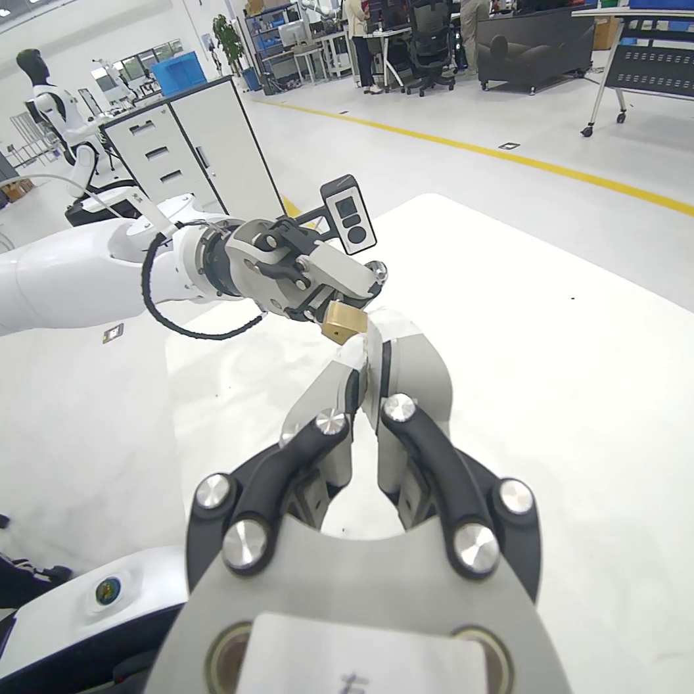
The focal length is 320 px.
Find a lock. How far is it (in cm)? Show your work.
Position in the image: (342, 323)
Edge pixels: (338, 344), (351, 306)
Span in pixels = √((351 - 338)² + (344 - 306)²) = 40 px
True span ≈ 2.4 cm
Distance = focal length × true span / span in pixels = 320 × 2.4 / 40 = 19.2 cm
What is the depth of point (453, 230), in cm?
54.6
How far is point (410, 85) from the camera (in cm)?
425.2
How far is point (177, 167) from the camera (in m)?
1.91
